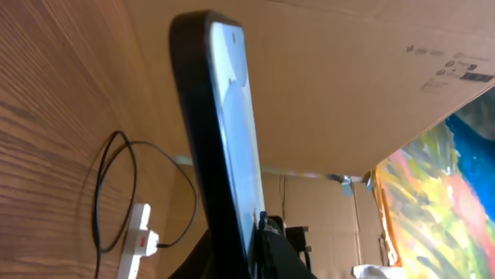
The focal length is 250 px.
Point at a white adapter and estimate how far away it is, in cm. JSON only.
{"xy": [141, 239], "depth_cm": 51.0}
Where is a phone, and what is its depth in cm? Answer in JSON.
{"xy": [206, 35], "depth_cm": 4.8}
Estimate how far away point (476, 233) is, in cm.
107.2
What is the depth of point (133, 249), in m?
0.506
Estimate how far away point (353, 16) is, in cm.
42.5
